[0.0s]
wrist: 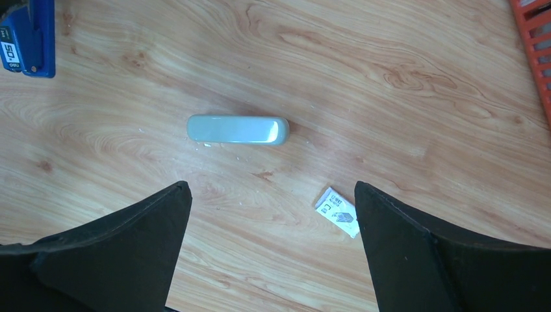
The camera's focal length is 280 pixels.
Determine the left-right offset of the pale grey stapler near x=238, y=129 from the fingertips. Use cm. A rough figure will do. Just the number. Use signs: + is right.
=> -3
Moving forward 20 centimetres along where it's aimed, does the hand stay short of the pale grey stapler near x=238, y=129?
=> No
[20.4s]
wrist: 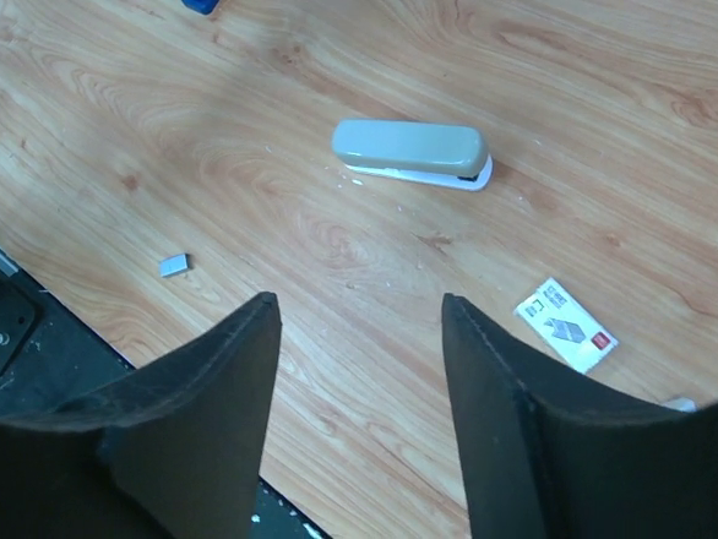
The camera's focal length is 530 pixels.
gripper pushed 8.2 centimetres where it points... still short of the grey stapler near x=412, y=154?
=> Yes
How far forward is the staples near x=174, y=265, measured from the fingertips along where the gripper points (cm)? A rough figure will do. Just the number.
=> 16
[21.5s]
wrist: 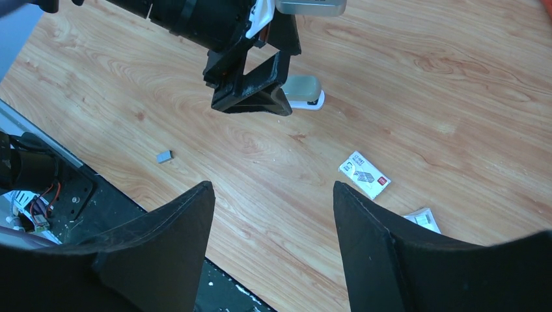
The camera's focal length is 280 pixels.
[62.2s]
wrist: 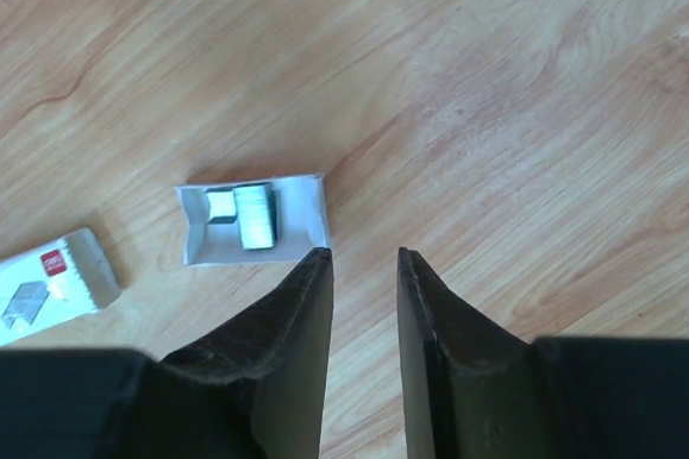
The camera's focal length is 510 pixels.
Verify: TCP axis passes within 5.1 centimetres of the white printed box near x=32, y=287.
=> No
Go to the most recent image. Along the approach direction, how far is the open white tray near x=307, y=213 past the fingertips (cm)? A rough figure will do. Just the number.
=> 4
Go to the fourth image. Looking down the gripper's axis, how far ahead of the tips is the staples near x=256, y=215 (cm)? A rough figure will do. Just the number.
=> 3
